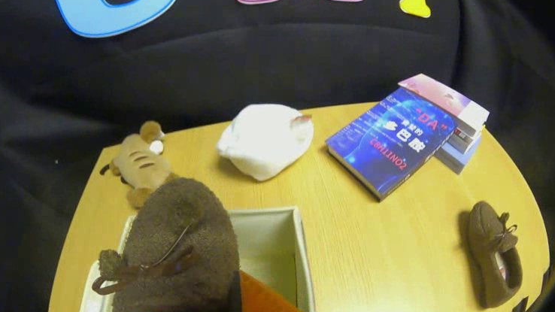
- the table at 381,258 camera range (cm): 34
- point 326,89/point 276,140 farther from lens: point 326,89
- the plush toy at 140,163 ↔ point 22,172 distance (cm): 56
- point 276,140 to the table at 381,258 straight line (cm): 28
